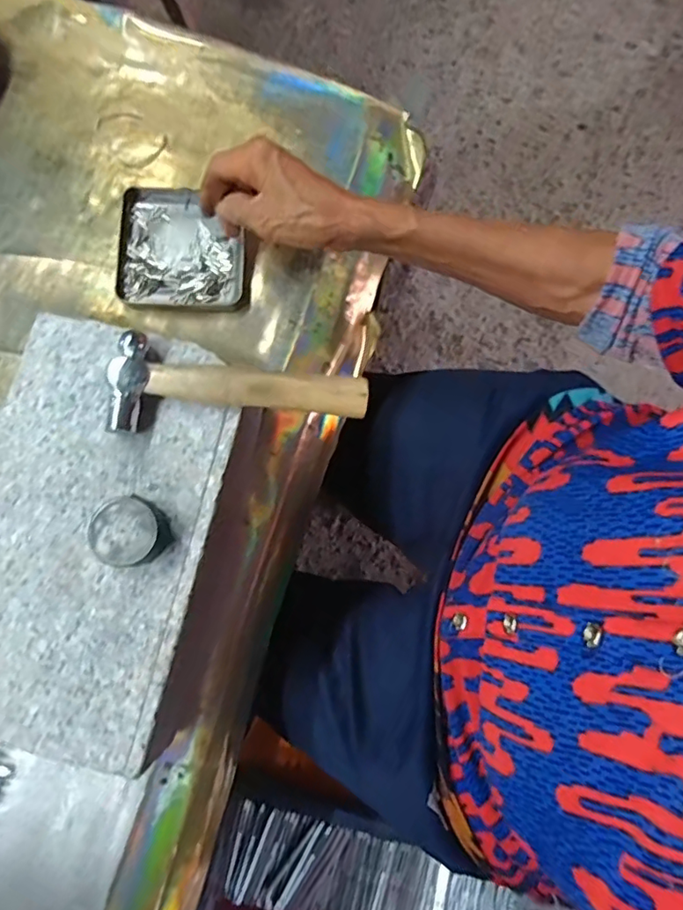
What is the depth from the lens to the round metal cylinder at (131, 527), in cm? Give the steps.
Edge pixels: (87, 536), (175, 536)
Real size parallel to the image plane ≈ 5.0 cm
Size in the image = 175 − 87 = 88 px
Focal length ≈ 550 px
Distance = focal length × real size ÷ size in the image = 550 × 5.0 ÷ 88 = 31.2 cm
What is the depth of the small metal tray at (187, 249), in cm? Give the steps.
Edge pixels: (118, 249), (245, 249)
Real size parallel to the image plane ≈ 10.0 cm
Size in the image = 245 − 118 = 127 px
Distance = focal length × real size ÷ size in the image = 550 × 10.0 ÷ 127 = 43.3 cm
